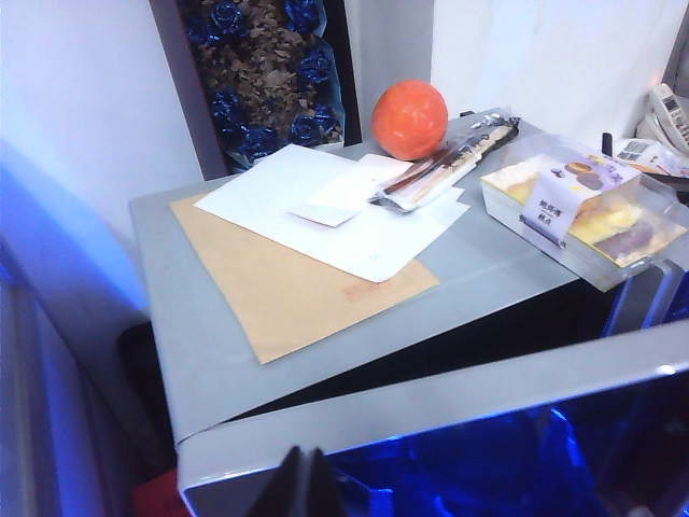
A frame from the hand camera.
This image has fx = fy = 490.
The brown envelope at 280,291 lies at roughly 0.364 m from the camera.
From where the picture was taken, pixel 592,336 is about 0.444 m away.
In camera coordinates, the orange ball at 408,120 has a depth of 0.468 m.
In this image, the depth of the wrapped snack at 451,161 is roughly 0.475 m.
